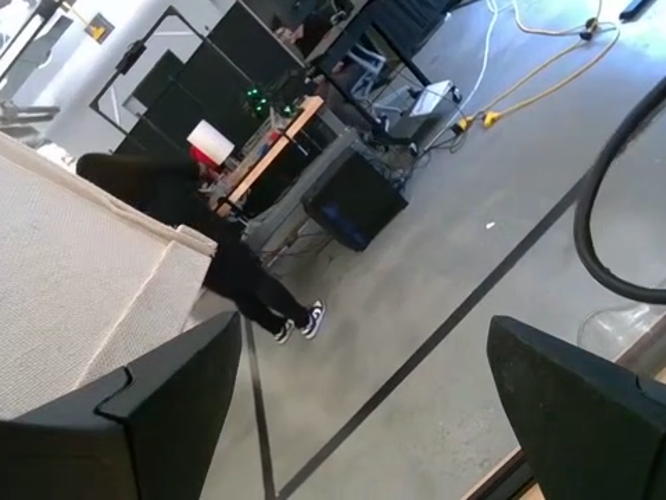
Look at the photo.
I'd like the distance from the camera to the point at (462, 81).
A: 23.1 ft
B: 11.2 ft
B: 11.2 ft
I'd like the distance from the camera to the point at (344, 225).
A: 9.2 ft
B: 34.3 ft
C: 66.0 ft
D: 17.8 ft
A: 9.2 ft
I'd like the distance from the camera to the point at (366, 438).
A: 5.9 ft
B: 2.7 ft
A: 5.9 ft
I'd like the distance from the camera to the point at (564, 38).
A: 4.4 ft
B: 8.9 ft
B: 8.9 ft
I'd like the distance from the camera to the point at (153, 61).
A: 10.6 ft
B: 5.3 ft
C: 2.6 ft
A: 10.6 ft
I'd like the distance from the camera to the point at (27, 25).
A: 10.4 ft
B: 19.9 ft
A: 10.4 ft
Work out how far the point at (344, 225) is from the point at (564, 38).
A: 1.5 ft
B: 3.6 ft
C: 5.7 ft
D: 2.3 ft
C: 5.7 ft
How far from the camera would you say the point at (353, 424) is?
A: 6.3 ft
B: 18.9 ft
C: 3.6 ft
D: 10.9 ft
A: 6.3 ft
